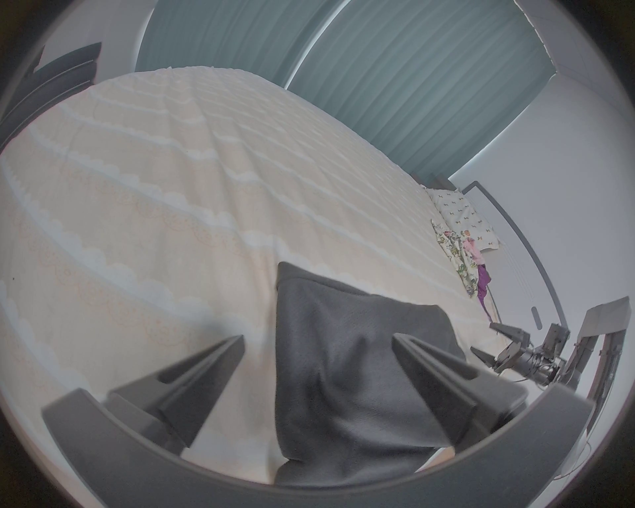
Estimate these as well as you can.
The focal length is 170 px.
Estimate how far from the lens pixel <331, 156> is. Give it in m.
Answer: ~0.383 metres
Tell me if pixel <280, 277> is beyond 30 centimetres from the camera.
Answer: no
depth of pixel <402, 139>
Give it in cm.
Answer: ~127.0 centimetres
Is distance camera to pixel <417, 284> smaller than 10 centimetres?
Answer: no
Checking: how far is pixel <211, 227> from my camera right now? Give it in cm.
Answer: ~12.7 centimetres
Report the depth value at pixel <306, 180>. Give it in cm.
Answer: ~25.3 centimetres
